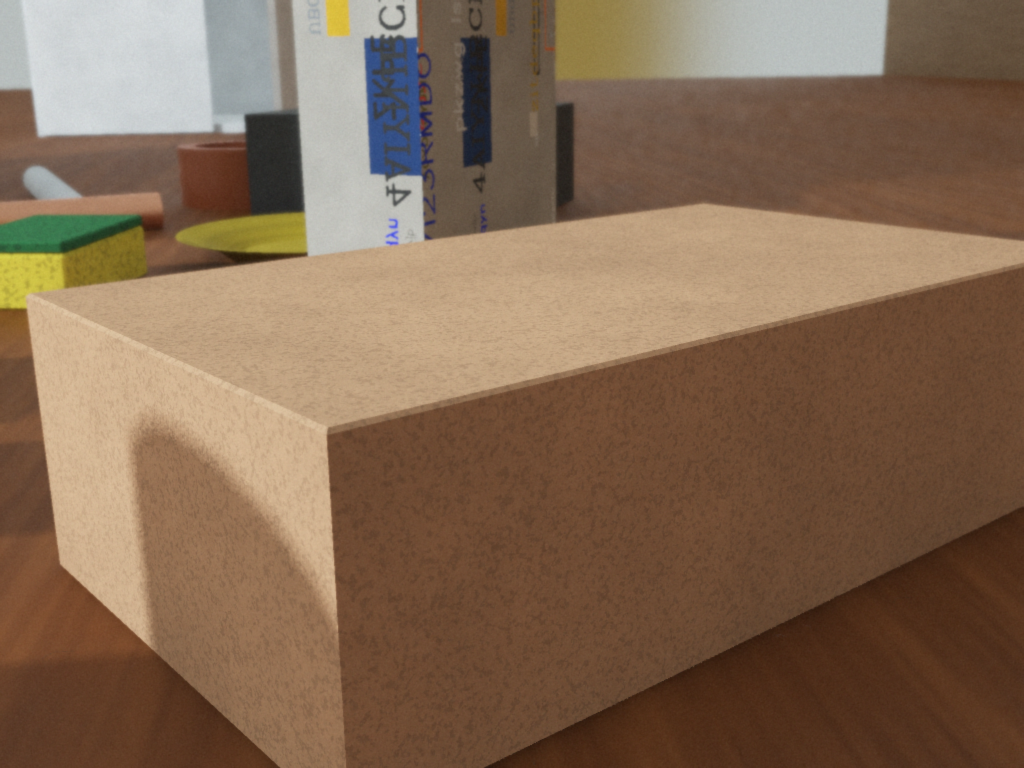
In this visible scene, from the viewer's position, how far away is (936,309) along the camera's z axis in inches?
10.54

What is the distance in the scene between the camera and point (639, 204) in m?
0.947

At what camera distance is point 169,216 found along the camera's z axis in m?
0.915

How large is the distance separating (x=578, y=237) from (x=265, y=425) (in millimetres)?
172

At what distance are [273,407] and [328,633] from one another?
1.42 inches

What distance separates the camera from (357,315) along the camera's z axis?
0.242 m

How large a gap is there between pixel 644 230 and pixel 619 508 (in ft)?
0.509

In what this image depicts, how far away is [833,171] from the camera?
117.7cm

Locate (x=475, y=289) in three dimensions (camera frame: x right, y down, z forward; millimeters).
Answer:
(-8, -22, 267)

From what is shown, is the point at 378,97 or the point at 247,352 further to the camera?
the point at 378,97

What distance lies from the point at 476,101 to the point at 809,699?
0.358 metres

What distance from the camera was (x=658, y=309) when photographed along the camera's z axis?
0.244 meters

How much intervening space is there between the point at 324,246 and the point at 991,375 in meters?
0.306

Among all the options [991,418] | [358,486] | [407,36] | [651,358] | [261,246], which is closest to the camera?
[358,486]

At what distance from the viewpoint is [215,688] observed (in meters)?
0.222

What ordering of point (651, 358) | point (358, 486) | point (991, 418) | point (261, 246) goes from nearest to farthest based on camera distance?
point (358, 486)
point (651, 358)
point (991, 418)
point (261, 246)

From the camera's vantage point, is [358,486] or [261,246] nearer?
[358,486]

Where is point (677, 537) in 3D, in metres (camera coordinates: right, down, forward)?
(0.032, 0.030, 0.225)

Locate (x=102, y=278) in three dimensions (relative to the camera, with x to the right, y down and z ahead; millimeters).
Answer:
(-214, -55, 610)

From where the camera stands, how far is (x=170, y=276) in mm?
288

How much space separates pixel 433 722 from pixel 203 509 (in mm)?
57

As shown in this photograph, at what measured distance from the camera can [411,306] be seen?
0.821 feet
